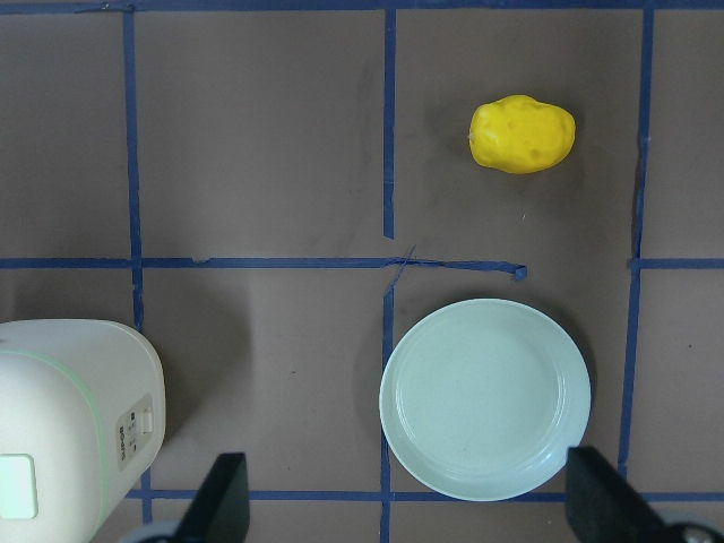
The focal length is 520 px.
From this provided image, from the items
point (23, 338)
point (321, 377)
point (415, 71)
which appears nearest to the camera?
point (23, 338)

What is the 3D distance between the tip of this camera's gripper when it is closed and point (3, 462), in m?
0.314

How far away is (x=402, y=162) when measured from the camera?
0.497 m

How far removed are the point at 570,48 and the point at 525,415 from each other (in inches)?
13.89

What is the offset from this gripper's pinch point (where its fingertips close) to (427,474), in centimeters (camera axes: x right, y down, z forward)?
(4.6, 14.3, 35.3)

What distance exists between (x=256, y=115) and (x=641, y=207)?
0.377 m

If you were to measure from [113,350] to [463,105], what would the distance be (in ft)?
1.240

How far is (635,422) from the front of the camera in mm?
523

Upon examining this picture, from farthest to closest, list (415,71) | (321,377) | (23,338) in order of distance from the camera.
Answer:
1. (321,377)
2. (415,71)
3. (23,338)

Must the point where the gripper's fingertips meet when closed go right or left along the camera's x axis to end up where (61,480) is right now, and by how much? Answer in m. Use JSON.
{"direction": "left", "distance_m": 0.216}

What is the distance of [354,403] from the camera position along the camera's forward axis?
52.5 cm

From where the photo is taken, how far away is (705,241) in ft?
1.645

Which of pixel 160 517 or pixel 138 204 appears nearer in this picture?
pixel 138 204

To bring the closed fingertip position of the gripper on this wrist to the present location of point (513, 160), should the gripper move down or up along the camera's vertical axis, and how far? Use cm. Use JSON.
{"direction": "up", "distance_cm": 15.2}

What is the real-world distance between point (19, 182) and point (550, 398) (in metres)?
0.558

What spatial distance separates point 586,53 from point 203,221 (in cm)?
39.4

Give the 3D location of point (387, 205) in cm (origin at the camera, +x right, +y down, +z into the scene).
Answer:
(1.8, -6.0, 50.2)

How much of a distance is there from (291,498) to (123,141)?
391mm

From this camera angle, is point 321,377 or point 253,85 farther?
point 321,377

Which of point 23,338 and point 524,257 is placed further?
point 524,257

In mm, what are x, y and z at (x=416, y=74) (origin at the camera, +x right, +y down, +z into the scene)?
(45, -181, 487)

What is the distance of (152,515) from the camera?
0.541 m

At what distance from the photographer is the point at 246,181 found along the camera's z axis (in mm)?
501

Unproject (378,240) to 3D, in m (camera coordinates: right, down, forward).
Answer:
(0.009, -0.027, 0.506)

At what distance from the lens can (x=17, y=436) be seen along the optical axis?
340mm

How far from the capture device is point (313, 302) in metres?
0.514

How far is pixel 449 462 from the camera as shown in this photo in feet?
1.709
